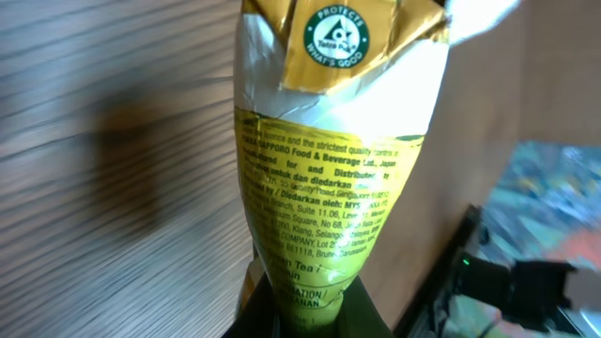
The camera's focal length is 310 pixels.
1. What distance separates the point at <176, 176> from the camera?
That's 16.0cm.
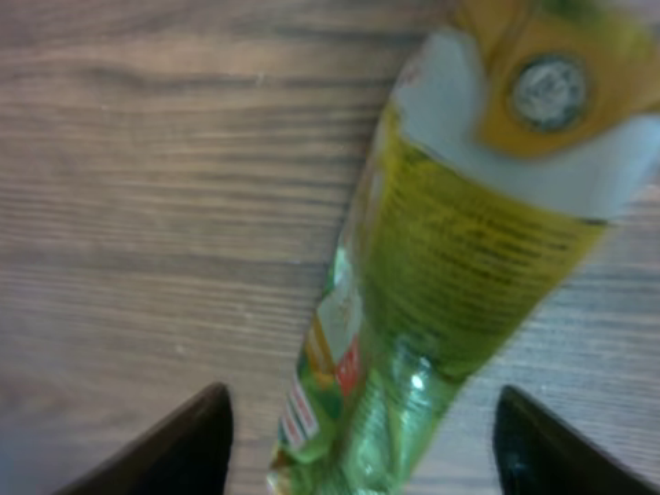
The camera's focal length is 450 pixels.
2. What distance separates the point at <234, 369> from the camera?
That's 18.8cm.
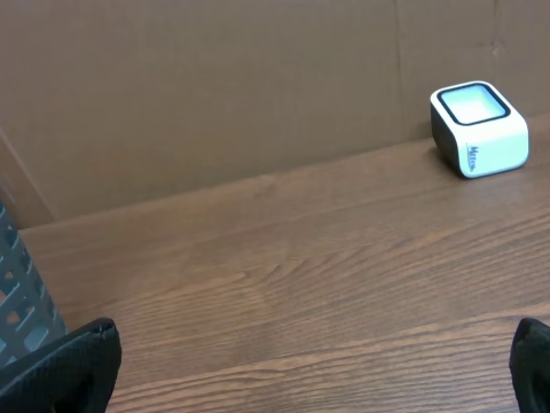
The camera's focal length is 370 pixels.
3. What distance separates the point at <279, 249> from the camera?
That's 42.9cm.
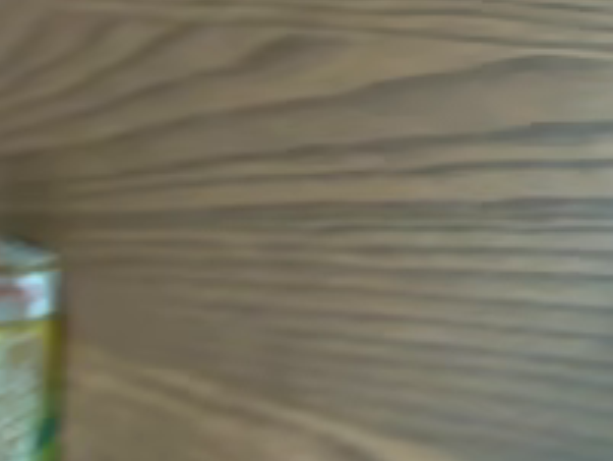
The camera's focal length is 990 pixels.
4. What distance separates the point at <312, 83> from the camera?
That's 32.2cm.
